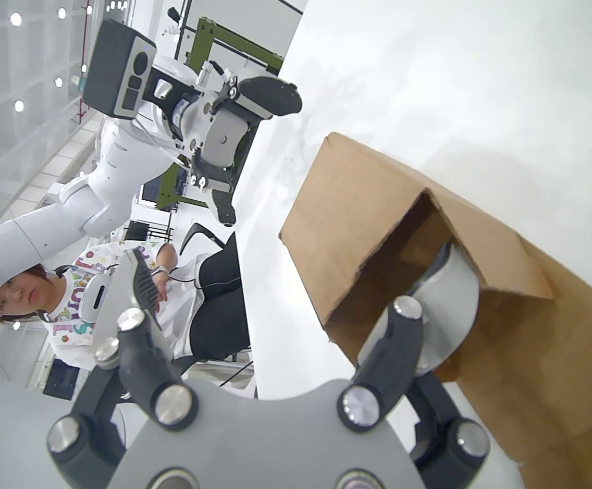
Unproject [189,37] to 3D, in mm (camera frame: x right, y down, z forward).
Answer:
(-513, -1003, 1077)

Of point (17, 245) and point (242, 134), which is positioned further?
point (17, 245)

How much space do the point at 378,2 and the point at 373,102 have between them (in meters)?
0.115

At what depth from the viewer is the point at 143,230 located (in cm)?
458.5

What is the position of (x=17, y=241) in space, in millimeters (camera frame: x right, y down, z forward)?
(-455, -2, 353)

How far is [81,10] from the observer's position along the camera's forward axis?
4045 millimetres

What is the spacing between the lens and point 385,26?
0.226m

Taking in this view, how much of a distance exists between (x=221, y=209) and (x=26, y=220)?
15.94 inches

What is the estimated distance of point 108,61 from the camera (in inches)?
6.05

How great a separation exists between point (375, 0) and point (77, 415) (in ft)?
1.254

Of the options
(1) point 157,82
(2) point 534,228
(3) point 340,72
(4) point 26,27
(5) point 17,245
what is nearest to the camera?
(2) point 534,228

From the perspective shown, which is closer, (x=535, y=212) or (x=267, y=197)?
(x=535, y=212)

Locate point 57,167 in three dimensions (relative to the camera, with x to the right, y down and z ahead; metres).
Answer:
(-4.851, -1.561, 4.461)

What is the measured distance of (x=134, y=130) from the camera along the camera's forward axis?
323mm

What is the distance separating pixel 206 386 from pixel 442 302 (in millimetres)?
74

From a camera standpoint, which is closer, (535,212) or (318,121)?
(535,212)

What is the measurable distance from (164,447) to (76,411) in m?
0.037

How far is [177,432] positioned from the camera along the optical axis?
5.3 cm

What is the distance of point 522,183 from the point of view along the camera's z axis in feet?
0.448

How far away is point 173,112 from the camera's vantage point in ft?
0.833

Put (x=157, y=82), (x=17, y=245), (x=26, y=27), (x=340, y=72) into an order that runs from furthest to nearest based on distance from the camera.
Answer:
1. (x=26, y=27)
2. (x=17, y=245)
3. (x=340, y=72)
4. (x=157, y=82)

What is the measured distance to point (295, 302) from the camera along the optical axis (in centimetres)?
33.4

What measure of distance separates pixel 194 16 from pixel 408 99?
1.395 m
